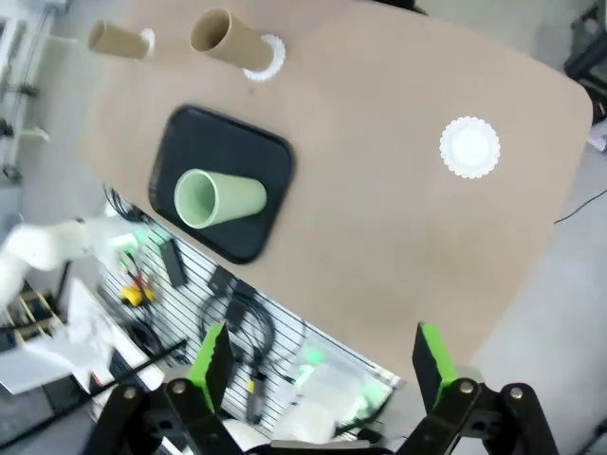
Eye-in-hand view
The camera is 0.552 meters above the table.
